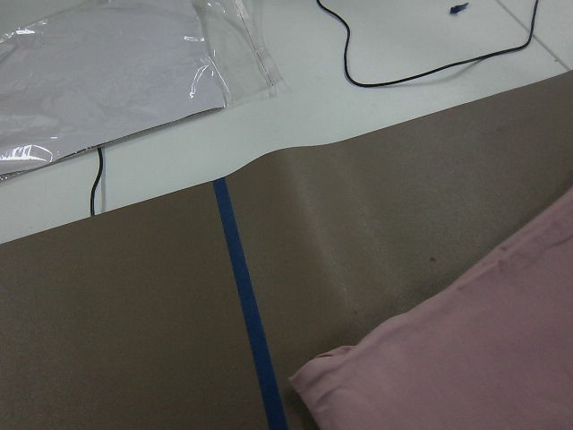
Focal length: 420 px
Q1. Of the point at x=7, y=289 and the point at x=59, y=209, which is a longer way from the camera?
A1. the point at x=59, y=209

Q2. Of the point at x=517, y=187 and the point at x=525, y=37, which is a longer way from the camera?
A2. the point at x=525, y=37

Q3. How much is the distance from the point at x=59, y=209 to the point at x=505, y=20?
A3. roughly 60.1 cm

